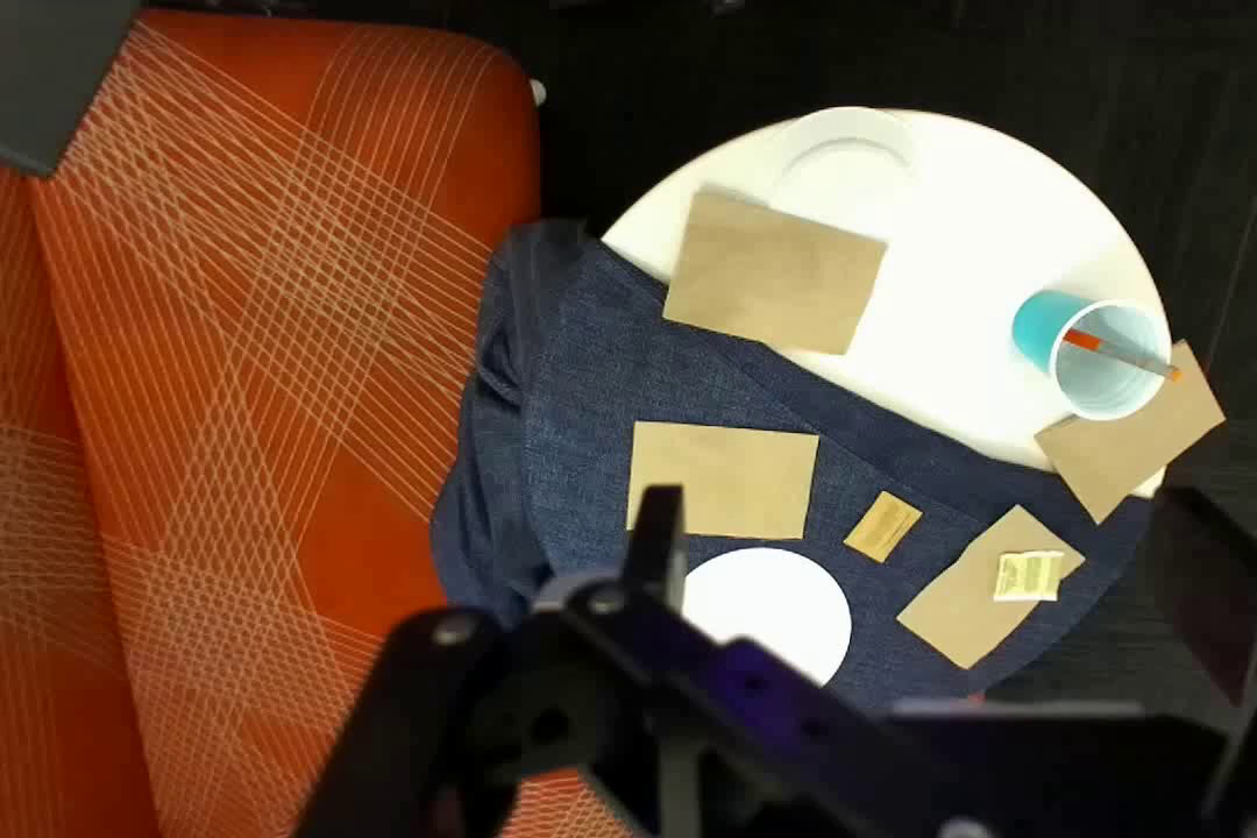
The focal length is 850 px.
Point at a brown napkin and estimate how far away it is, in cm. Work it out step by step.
Pixel: (773, 277)
Opposite edges: (680, 252), (865, 305)
Size in the image = √((865 - 680)² + (305 - 252)²) = 192 px
Real size ≈ 16.3 cm
Depth = focal length × real size / size in the image = 850 × 16.3 / 192 = 72.2 cm
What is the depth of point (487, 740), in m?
0.11
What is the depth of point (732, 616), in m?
0.83
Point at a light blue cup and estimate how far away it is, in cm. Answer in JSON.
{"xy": [1109, 388], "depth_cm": 68.4}
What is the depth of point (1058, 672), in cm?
184.2
